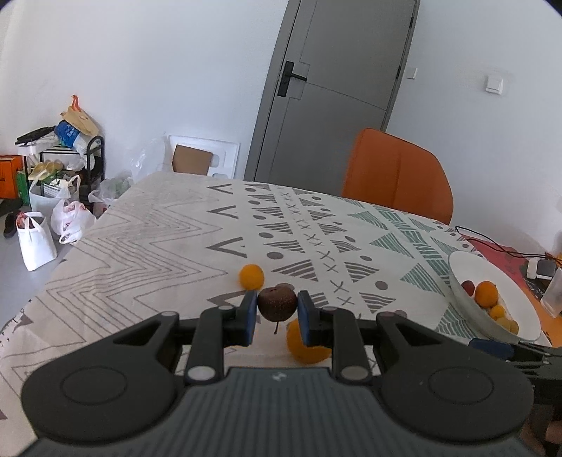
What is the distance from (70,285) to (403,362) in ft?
0.816

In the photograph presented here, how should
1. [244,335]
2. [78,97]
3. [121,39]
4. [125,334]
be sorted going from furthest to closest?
[78,97] > [121,39] > [244,335] > [125,334]

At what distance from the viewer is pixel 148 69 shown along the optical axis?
4.005ft

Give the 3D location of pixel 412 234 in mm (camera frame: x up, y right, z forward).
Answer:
(1, 257, 457)

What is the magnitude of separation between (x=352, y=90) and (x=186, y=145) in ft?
3.734

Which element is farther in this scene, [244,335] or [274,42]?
[274,42]

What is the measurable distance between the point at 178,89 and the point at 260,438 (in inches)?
67.28

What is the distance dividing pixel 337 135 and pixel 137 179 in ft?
4.288

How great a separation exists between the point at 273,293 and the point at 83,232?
137.9 cm

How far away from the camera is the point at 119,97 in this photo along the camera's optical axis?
1265mm

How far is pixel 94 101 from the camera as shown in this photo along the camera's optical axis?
1228 millimetres

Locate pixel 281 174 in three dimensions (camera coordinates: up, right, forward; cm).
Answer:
(40.6, 1.4, 172.4)

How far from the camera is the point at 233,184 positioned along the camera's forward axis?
17.83 inches

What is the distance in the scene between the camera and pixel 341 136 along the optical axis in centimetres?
164.8

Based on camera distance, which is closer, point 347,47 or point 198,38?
point 198,38

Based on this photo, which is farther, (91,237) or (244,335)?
(91,237)

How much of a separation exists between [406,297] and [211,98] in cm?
155.4

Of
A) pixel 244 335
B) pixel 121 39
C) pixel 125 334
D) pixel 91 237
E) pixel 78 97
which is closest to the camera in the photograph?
pixel 125 334

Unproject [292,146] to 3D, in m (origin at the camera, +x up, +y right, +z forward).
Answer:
(0.579, 0.087, 1.641)

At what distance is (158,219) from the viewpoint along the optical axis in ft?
0.992

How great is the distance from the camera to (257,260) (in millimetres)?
279

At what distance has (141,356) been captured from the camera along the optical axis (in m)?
0.060

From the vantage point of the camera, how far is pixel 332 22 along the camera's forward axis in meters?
1.220
